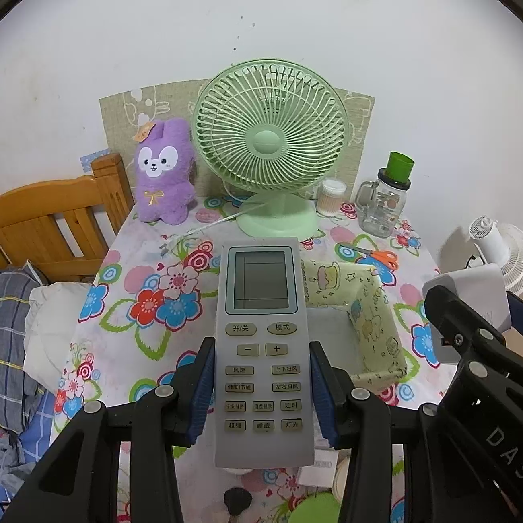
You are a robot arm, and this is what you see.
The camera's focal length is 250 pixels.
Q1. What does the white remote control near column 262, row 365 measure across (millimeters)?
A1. It's about 42 millimeters across.

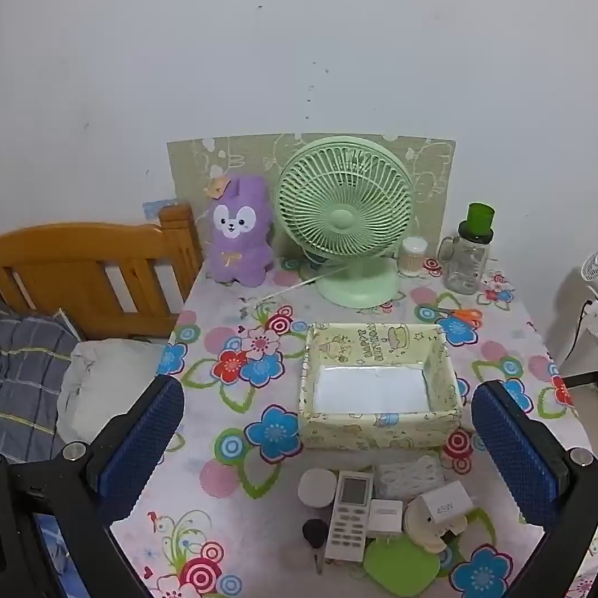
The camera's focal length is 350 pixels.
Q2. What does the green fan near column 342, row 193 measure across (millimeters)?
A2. It's about 209 millimeters across.

